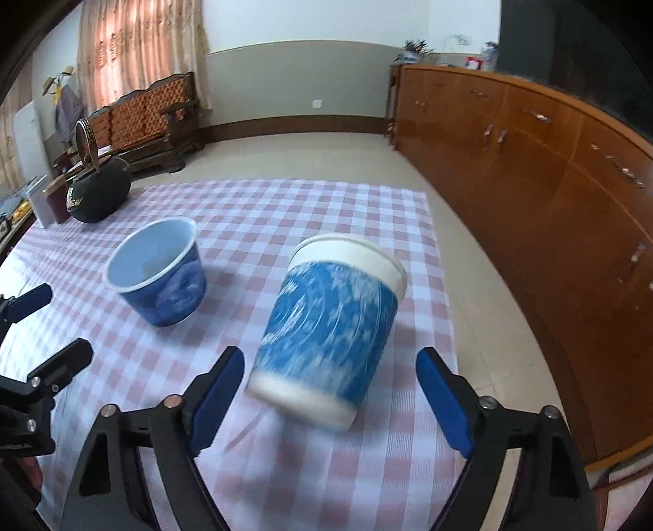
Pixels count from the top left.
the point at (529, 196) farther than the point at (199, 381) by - 55 centimeters.
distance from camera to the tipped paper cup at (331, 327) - 10 centimeters.
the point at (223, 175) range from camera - 145 centimeters.
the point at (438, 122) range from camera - 111 centimeters.
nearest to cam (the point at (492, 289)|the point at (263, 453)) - The point at (263, 453).
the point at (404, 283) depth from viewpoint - 13 centimeters.
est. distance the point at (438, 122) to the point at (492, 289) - 97 centimeters.
